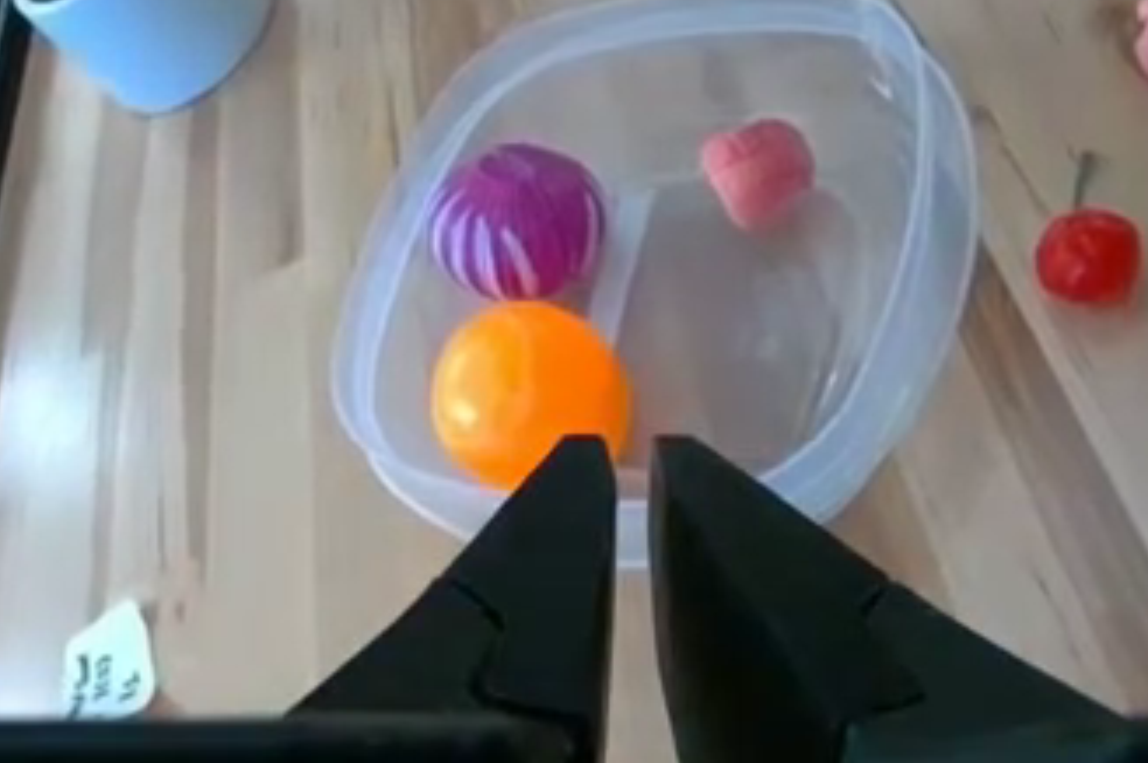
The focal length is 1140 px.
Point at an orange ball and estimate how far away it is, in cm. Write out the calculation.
Position in the image: (530, 379)
Edges: (431, 419), (619, 362)
Size in the image = √((619 − 431)² + (419 − 362)²) = 196 px
Physical size ≈ 5.3 cm
Depth = focal length × physical size / size in the image = 1140 × 5.3 / 196 = 30.8 cm
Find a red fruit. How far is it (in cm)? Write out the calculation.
Position in the image: (1090, 239)
Edges: (1088, 208), (1088, 302)
Size in the image = 302 − 208 = 94 px
Physical size ≈ 2.3 cm
Depth = focal length × physical size / size in the image = 1140 × 2.3 / 94 = 27.9 cm
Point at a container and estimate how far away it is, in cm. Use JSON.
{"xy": [782, 334], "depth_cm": 31.3}
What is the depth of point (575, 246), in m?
0.339
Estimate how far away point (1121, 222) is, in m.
0.273
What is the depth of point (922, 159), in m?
0.323
